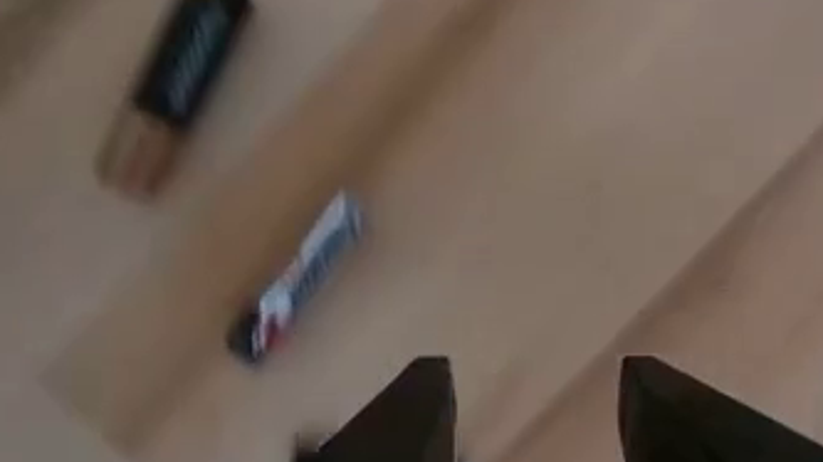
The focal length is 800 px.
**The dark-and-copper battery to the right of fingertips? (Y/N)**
N

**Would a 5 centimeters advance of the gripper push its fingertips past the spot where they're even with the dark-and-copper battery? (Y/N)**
N

